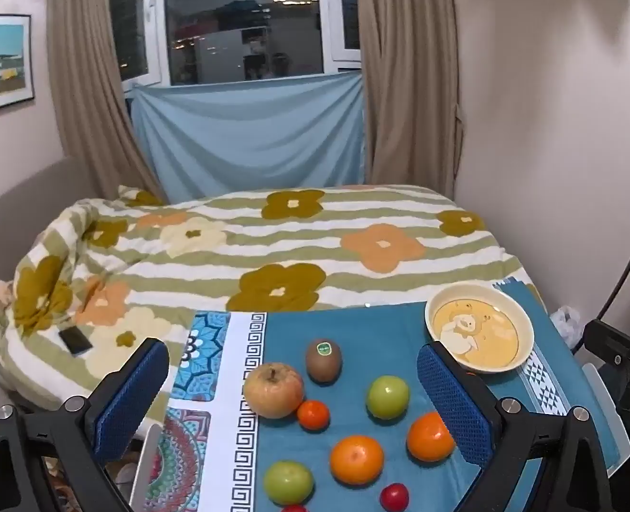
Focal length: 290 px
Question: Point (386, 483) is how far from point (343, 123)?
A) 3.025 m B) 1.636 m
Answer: B

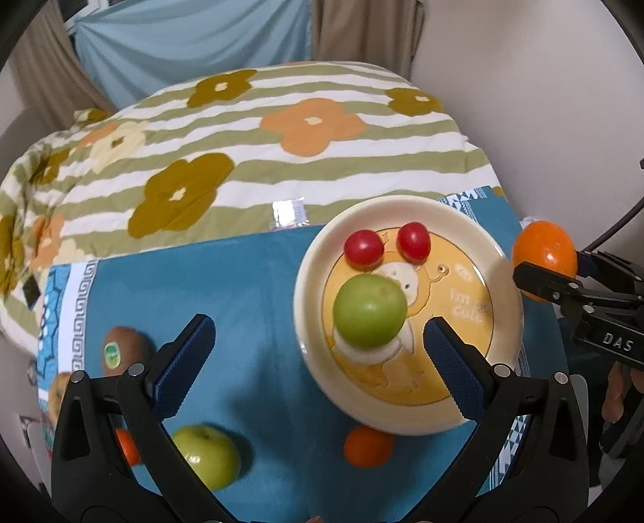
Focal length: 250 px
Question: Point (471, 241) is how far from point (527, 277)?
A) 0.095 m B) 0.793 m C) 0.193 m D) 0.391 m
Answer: A

